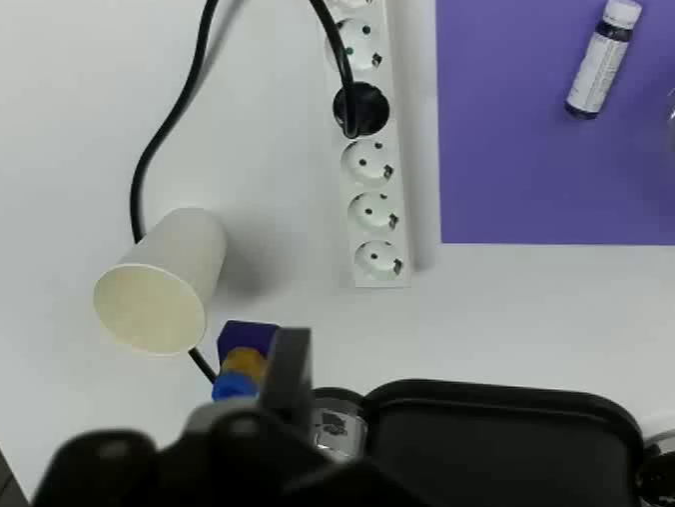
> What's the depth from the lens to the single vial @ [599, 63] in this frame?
48.1 cm, roughly.
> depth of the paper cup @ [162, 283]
Approximately 54.9 cm.
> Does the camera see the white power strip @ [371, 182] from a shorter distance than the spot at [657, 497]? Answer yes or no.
Yes
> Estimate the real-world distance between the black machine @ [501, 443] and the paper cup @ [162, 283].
That's roughly 33.3 cm.
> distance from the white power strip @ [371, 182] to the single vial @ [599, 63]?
approx 17.8 cm
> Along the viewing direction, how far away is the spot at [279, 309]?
Approximately 67.6 cm.
